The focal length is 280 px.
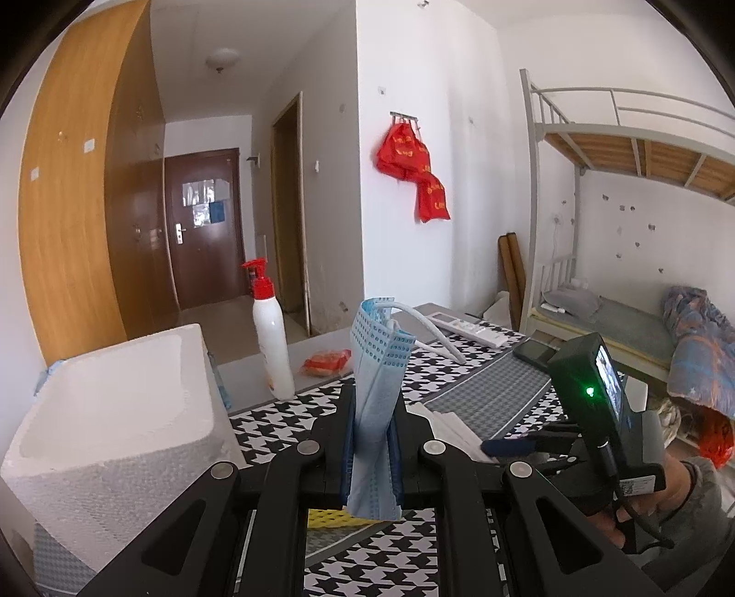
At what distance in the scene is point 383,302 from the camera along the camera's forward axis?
0.109m

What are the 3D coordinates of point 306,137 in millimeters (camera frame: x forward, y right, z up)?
(1705, -459, 1323)

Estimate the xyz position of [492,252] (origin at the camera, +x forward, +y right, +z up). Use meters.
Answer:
(2.124, 1.010, 0.549)

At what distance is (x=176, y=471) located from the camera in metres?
0.098

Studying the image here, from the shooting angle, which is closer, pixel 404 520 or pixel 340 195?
pixel 404 520

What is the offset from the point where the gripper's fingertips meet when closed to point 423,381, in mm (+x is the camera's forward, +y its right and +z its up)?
(291, 83, -60)

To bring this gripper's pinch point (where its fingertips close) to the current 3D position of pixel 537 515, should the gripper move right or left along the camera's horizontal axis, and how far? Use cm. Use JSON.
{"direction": "right", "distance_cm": 4.1}

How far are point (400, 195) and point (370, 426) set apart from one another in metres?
1.568

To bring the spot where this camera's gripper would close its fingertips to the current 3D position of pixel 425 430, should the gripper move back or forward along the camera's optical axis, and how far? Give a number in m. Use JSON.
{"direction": "back", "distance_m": 0.041}

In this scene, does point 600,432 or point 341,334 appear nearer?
point 600,432

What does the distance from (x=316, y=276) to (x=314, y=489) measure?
6.678ft

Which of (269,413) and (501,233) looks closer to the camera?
(269,413)

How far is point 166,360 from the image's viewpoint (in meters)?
0.215

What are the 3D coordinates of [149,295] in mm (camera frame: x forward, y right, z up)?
(1603, -1601, 180)

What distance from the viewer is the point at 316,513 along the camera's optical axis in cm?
20.3

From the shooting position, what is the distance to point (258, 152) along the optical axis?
2757 millimetres

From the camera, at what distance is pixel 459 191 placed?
5.639ft

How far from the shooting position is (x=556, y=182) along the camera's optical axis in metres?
1.715

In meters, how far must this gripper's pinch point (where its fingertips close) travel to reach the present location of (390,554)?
0.167

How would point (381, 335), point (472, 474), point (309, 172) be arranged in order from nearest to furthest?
1. point (472, 474)
2. point (381, 335)
3. point (309, 172)

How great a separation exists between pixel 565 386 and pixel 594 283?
2301 mm

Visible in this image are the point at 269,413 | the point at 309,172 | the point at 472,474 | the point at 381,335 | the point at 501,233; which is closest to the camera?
the point at 472,474

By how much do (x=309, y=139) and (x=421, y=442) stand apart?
82.69 inches

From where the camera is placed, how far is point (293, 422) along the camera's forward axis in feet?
1.118

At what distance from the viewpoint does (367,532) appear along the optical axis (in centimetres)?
19.7

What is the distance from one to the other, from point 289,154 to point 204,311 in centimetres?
207.8

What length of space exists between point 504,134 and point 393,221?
150.1 cm
